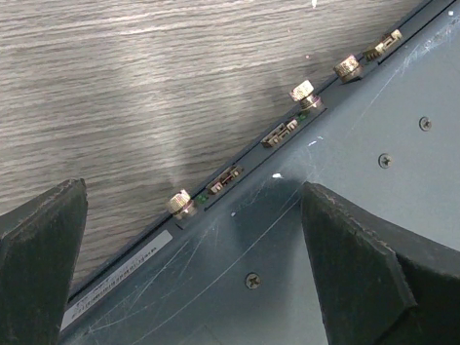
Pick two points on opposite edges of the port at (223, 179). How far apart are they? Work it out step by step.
Actual size: about 1.6 cm
Opposite edges: (209, 192), (238, 167)
Size in pixels = sqrt((238 - 209)^2 + (192 - 167)^2) = 38 px
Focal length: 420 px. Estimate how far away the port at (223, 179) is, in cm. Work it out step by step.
Depth = focal length * actual size / size in pixels = 420 * 1.6 / 38 = 17.7 cm
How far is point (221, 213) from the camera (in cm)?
15.0
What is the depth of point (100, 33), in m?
0.184
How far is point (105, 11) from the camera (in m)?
0.185
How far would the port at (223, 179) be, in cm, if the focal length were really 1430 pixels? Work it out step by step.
Depth = focal length * actual size / size in pixels = 1430 * 1.6 / 38 = 60.2 cm
